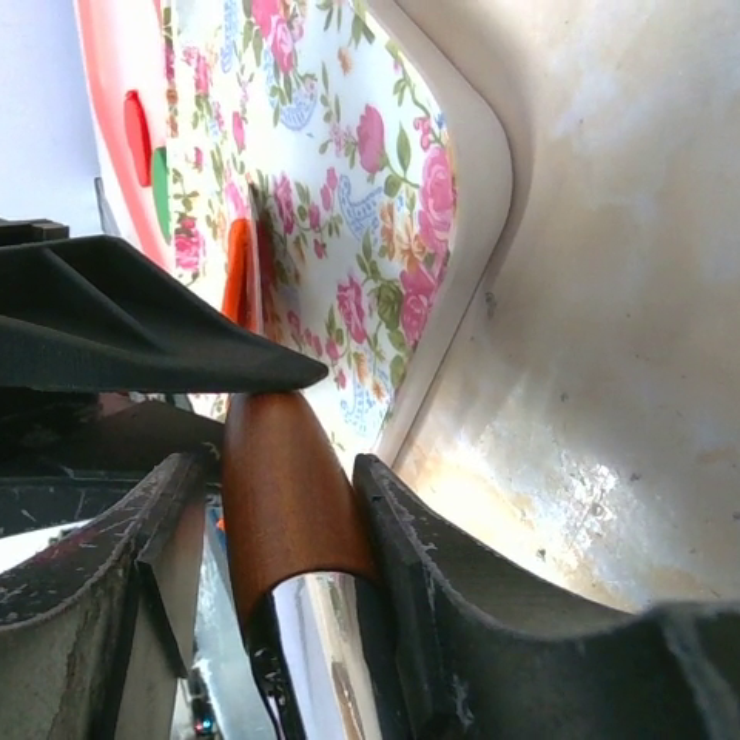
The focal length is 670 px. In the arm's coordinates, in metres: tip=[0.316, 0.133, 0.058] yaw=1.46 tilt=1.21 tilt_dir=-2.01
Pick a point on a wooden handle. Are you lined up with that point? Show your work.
Wooden handle: at (295, 512)
Spot straight below the gripper: (451, 421)
Offset right in the image ≈ 0.027 m, after correcting for the viewing angle (in raw pixels, the point is left of the landing spot)
Offset up in the image ≈ 0.013 m, after correcting for the viewing angle (in raw pixels, the point is below the landing spot)
Image right, in the arm's axes = (cos(yaw), sin(yaw)) = (cos(1.46), sin(1.46)) = (0.111, 0.994)
Image up, in the arm's axes = (-sin(yaw), cos(yaw)) = (-0.994, 0.111)
Move = offset right × image right + offset up × image up = 0.027 × (0.111, 0.994) + 0.013 × (-0.994, 0.111) = (-0.010, 0.028) m
Target = tip + move = (0.316, 0.133) + (-0.010, 0.028) = (0.306, 0.161) m
Length of the move = √((-0.010)² + 0.028²) = 0.030 m
Lined up (within 0.02 m)? 0.030 ≥ 0.02, so no
